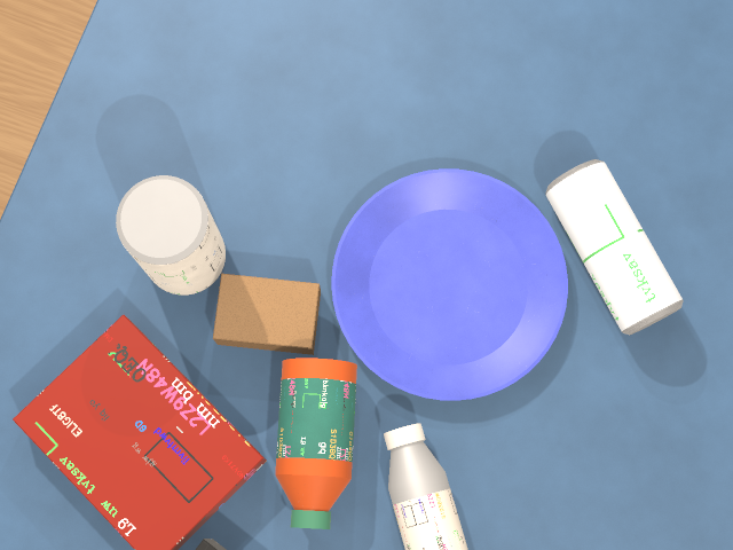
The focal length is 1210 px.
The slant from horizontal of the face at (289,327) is 0 deg.
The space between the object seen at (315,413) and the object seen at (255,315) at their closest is 1cm.
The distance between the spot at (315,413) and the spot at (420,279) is 15cm.
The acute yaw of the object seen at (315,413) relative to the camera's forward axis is 2 deg.
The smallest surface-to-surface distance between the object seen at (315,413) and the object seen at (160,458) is 1cm.
